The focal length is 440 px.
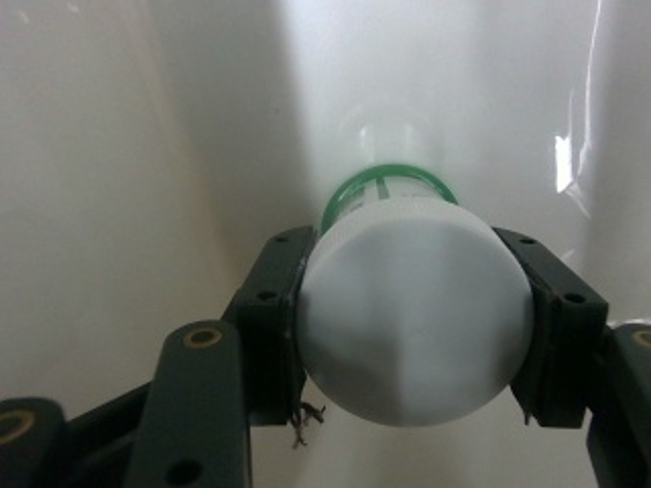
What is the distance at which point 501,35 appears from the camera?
104mm

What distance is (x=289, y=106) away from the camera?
0.380 feet

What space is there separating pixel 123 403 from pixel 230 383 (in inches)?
0.80

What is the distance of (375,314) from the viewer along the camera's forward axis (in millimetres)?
75

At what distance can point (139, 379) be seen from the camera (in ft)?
0.557

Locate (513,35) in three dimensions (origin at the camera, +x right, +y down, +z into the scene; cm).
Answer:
(4.6, -5.1, 10.4)

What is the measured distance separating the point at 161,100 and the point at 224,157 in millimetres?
21

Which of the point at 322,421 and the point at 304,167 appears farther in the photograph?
the point at 322,421

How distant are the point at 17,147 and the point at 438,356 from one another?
0.411ft

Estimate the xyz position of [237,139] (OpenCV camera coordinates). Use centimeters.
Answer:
(-2.4, -2.8, 12.1)

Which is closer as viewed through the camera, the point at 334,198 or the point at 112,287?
the point at 334,198

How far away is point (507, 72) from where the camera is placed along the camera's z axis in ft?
0.353

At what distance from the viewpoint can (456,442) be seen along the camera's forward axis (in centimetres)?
17.4

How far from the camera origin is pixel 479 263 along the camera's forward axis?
0.072 metres

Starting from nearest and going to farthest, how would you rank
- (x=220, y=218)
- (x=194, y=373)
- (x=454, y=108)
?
(x=194, y=373) < (x=454, y=108) < (x=220, y=218)

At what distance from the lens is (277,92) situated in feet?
0.375

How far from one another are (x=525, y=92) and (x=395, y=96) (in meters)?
0.033

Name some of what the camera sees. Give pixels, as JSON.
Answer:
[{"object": "small bottle", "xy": [387, 188]}]
